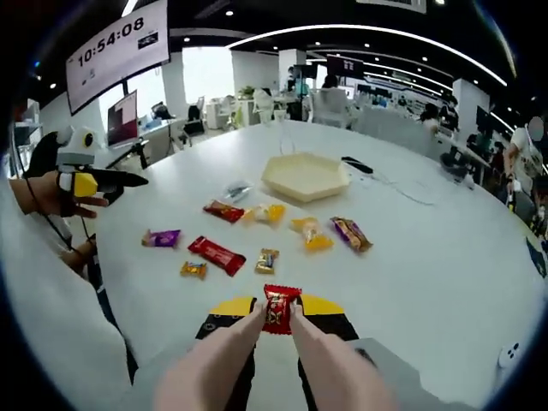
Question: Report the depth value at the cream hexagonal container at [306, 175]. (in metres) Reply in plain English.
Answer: The cream hexagonal container at [306, 175] has a depth from the camera of 0.455 metres.

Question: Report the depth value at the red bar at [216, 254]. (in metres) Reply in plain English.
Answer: The red bar at [216, 254] has a depth from the camera of 0.255 metres.

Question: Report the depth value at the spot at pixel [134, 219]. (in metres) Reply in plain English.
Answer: The spot at pixel [134, 219] has a depth from the camera of 0.338 metres.

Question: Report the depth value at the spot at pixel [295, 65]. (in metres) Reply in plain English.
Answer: The spot at pixel [295, 65] has a depth from the camera of 2.985 metres.

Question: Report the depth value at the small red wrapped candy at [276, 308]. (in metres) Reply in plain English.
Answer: The small red wrapped candy at [276, 308] has a depth from the camera of 0.114 metres.

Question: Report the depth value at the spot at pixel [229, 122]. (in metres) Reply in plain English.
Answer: The spot at pixel [229, 122] has a depth from the camera of 3.964 metres.

